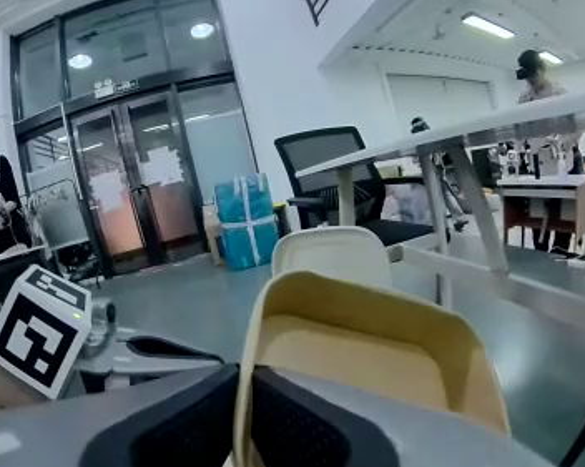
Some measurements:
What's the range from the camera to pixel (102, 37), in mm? It's 2635mm away.
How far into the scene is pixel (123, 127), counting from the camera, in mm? That's 2927mm.
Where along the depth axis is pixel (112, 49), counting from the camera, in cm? Roughly 272.2cm from the viewpoint.
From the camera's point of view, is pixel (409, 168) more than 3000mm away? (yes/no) yes
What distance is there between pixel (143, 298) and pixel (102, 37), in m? Just about 4.008m.
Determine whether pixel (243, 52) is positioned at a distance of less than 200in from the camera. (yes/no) yes
